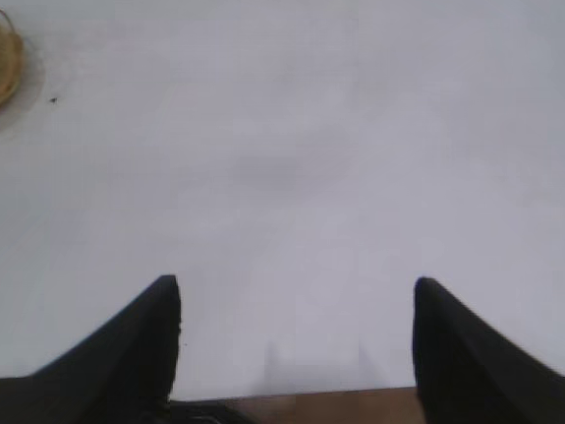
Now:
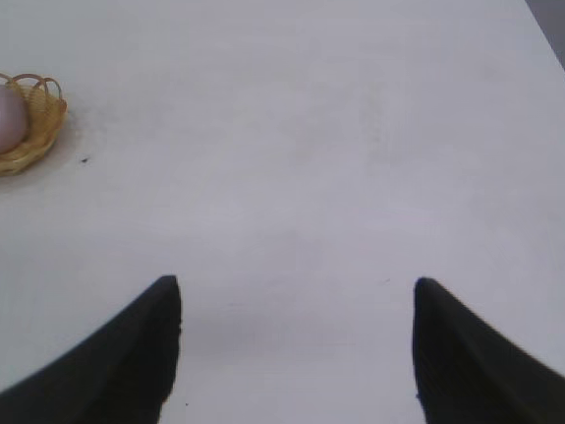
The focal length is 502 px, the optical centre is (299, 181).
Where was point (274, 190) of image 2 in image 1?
[252, 129]
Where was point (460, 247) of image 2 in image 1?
[432, 184]
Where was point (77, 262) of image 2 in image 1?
[66, 215]
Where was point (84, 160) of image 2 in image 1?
[53, 100]
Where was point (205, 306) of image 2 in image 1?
[195, 255]
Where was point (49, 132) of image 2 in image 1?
[10, 73]
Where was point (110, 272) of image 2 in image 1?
[100, 224]
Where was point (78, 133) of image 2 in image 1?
[40, 66]
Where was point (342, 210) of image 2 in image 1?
[320, 148]
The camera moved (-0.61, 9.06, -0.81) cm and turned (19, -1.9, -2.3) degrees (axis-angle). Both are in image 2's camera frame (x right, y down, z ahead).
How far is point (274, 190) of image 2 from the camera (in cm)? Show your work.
Match in image 1: (252, 129)
Lens distortion: small
Without the rotation = (252, 129) rotated by (-19, 1.9, 2.3) degrees = (267, 296)
Shift in y = 296 − 190 = 106 px
Pixels from centre = 296 − 181 = 115 px
Depth = (focal length × move down − pixels from centre × move ahead) ÷ shift = (502 × 9.06 − 115 × (-0.81)) ÷ 106 = (4548.12 − (-93.15)) ÷ 106 = 4641.27 ÷ 106 = 43.8 cm
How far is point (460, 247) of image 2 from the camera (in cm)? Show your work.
Match in image 1: (432, 184)
Lens distortion: small
Without the rotation = (432, 184) rotated by (-19, 1.9, 2.3) degrees = (455, 364)
Shift in y = 364 − 247 = 117 px
Pixels from centre = 364 − 181 = 183 px
Depth = (focal length × move down − pixels from centre × move ahead) ÷ shift = (502 × 9.06 − 183 × (-0.81)) ÷ 117 = (4548.12 − (-148.23)) ÷ 117 = 4696.35 ÷ 117 = 40.1 cm
